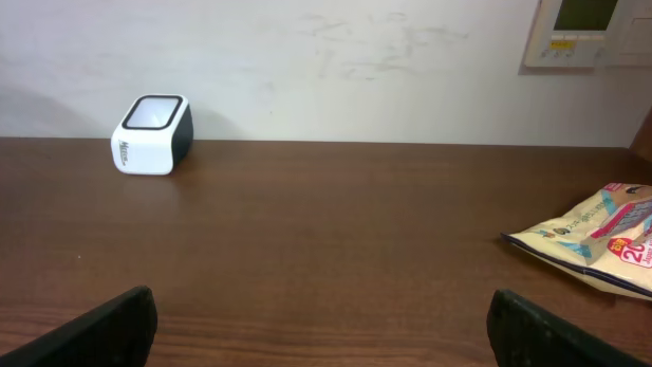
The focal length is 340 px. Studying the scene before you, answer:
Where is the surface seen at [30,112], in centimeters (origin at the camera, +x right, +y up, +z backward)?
(-53.9, 12.9, -60.9)

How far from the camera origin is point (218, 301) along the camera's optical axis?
30.8 centimetres

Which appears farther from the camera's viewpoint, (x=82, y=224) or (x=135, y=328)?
(x=82, y=224)

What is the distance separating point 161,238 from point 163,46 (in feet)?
1.148

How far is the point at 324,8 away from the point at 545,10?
1.097ft

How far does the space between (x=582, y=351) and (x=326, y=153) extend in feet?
1.739

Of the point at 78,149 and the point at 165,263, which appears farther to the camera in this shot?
the point at 78,149

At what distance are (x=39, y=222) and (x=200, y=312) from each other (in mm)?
267

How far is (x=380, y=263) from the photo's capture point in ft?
1.169

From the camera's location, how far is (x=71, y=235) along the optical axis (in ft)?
1.268

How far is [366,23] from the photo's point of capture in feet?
1.769

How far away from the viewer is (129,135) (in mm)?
486

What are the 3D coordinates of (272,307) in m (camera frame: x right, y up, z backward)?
(-0.048, -0.110, -0.305)

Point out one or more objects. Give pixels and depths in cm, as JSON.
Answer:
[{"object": "scanner", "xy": [152, 134], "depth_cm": 48.7}, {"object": "packet", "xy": [603, 236], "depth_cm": 35.3}]

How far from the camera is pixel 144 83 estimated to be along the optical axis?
1.923 feet

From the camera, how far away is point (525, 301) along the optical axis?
83mm

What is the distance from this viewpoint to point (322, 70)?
1.890ft

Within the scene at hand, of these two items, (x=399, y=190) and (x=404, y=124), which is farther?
(x=404, y=124)
